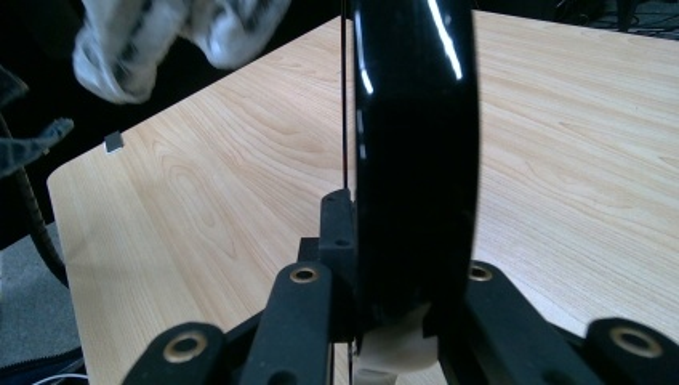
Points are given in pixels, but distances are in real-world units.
How far off is point (x=197, y=249) from point (x=652, y=129)?
Answer:
0.39 m
What's farther from the viewpoint: point (x=249, y=180) or point (x=197, y=249)?
Answer:
point (x=249, y=180)
Please report the distance between the lens and point (x=652, y=129).
Answer:
0.29 m
